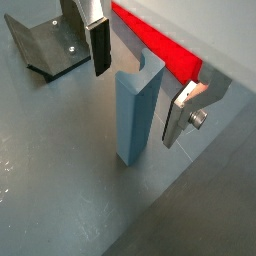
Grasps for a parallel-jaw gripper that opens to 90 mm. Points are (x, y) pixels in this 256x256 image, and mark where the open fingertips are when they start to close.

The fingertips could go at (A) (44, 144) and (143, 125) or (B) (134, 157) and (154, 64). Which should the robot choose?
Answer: B

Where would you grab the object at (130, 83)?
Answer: [[105, 81], [170, 127]]

